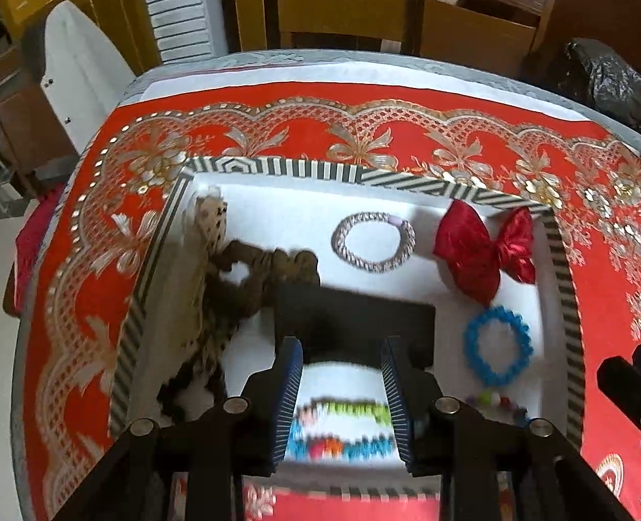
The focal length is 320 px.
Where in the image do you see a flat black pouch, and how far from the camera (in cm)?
[353, 325], 18.7 cm

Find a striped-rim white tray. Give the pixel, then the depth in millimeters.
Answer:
(561, 248), 214 millimeters

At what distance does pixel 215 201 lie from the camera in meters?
0.231

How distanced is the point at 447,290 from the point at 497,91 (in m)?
0.354

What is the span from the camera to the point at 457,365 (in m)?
0.205

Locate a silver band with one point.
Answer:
(373, 241)

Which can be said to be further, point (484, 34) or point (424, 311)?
point (484, 34)

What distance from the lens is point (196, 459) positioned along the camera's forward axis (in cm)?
5.8

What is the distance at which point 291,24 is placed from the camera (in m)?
0.674

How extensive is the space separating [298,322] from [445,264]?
0.132m

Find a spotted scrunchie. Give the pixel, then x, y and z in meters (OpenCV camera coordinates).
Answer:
[211,226], at (-0.080, -0.025, 0.220)

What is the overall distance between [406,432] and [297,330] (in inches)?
4.43

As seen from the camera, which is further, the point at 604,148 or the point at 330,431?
the point at 604,148

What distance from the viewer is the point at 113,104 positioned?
1.944 ft

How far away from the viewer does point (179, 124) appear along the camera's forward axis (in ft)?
1.053

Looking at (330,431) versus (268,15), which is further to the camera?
(268,15)

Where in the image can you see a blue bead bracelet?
(497, 346)

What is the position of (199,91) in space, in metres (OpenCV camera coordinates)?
(-0.162, -0.219, 0.350)

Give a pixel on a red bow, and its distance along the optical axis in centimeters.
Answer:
(484, 248), 22.2 centimeters

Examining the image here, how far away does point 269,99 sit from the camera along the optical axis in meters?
0.336

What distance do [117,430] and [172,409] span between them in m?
0.045

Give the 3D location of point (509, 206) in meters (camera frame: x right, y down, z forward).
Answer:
(0.167, -0.049, 0.242)

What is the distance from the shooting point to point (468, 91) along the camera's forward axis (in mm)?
362
